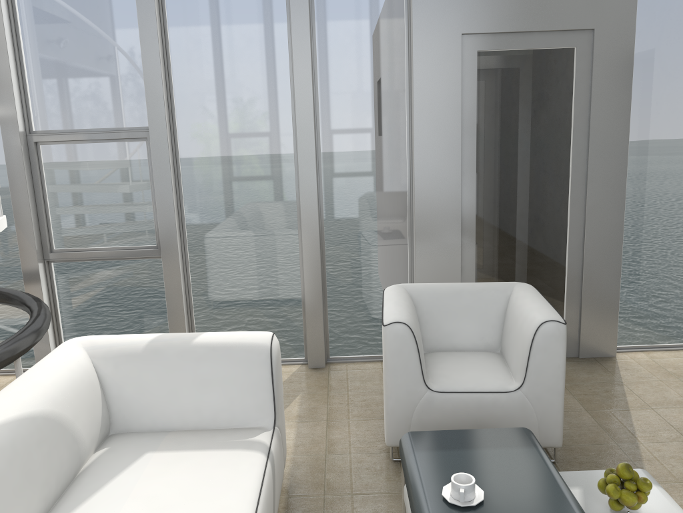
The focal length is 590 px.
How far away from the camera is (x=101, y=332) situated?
4047 mm

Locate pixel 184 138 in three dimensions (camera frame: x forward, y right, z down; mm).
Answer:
(3789, -1006, -754)

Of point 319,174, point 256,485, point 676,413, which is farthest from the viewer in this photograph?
point 319,174

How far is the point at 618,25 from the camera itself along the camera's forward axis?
140 inches

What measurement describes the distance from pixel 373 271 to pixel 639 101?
201cm

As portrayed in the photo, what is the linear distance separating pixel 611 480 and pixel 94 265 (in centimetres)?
331

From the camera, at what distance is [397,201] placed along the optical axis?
3880 mm

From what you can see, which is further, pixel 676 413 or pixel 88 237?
pixel 88 237

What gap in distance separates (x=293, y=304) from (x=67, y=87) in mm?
1995

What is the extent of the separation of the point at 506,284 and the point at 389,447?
106cm

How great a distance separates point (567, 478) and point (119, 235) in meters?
3.04

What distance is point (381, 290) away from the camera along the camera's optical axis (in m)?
4.00

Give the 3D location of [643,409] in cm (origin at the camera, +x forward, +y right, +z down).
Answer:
(324, 166, 84)

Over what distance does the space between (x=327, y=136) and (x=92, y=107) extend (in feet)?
4.91

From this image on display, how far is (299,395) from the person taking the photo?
358cm

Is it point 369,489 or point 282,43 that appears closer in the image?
point 369,489

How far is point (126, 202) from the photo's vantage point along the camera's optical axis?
152 inches

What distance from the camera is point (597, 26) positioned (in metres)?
3.56

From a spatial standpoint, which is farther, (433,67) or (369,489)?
(433,67)

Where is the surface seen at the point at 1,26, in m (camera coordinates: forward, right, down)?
(3.54, -2.03, -1.37)

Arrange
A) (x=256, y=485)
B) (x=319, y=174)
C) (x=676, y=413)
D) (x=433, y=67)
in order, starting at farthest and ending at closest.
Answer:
(x=319, y=174), (x=433, y=67), (x=676, y=413), (x=256, y=485)

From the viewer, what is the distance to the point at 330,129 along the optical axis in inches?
149

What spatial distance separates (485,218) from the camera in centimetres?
382
